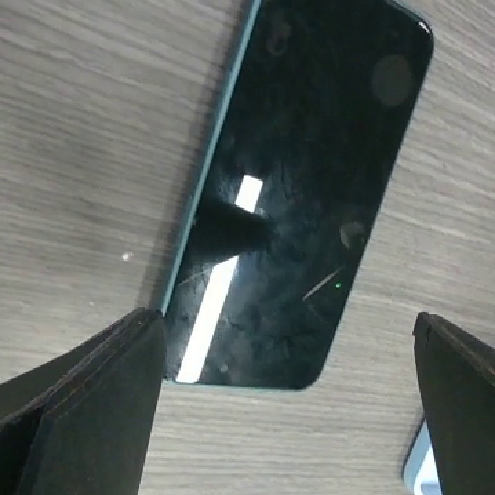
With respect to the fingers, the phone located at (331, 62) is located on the right.
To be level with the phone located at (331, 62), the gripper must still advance 8.0 cm.
